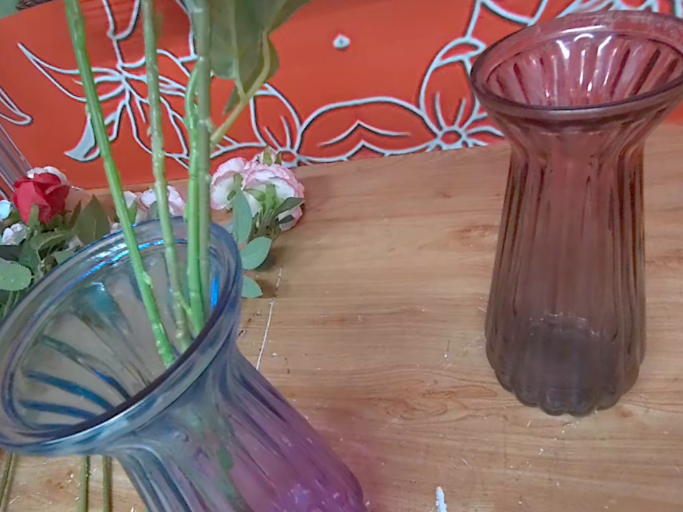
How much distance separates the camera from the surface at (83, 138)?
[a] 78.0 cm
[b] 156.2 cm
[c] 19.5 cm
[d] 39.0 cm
a
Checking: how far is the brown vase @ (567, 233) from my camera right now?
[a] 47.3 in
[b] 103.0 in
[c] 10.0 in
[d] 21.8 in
c
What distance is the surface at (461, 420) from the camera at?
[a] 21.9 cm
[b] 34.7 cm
b
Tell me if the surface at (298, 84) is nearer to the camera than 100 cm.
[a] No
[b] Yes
b
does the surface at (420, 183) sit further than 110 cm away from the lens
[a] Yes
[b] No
b
